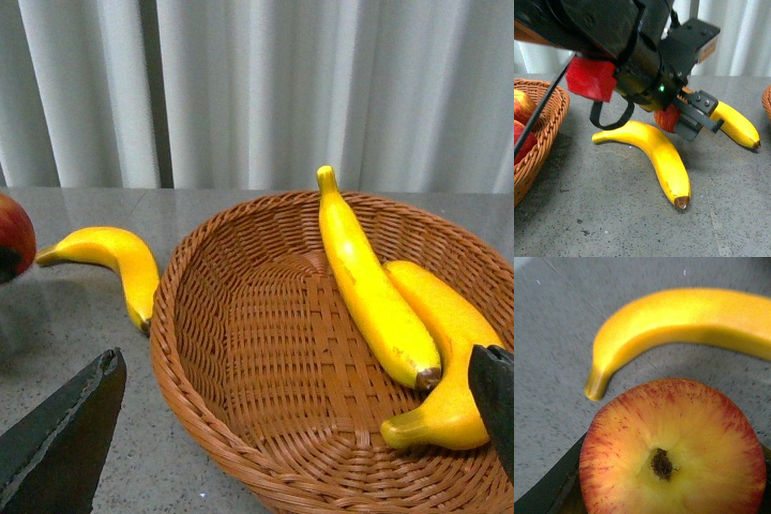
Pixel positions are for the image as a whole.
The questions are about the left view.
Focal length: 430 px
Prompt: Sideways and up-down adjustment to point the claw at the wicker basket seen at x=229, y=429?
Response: Left by 1.7 centimeters, down by 8.8 centimeters

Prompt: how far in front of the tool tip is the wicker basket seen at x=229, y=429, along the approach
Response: 4.9 centimeters

